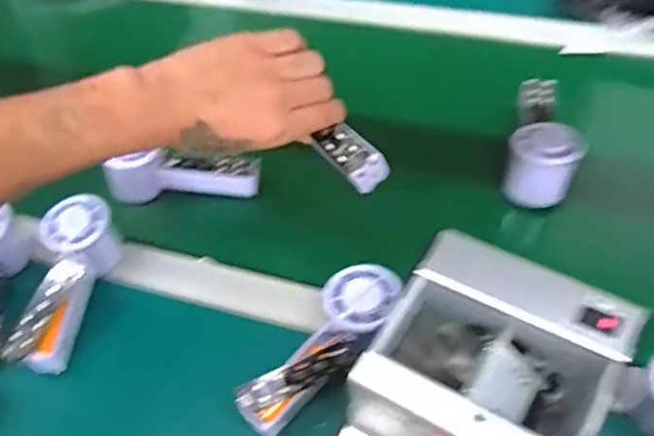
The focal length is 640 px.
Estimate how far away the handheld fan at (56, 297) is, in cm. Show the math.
Endpoints: (92, 194), (41, 373)
True size ≈ 16.1 cm
Apparent size = sqrt((92 - 41)^2 + (373 - 194)^2) = 186 px
Depth = focal length * true size / apparent size = 640 * 16.1 / 186 = 55.4 cm
